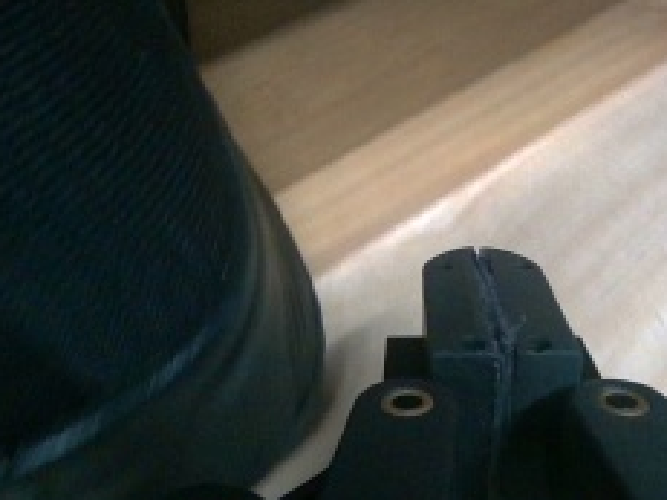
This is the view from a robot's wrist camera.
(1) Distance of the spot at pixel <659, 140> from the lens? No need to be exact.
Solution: 17 cm
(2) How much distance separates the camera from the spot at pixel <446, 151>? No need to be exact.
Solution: 17 cm
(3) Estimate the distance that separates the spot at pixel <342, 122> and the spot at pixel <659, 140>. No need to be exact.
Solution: 9 cm
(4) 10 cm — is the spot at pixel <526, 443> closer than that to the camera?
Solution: yes
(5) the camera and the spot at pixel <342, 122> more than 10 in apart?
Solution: no
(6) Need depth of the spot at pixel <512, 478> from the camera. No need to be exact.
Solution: 8 cm
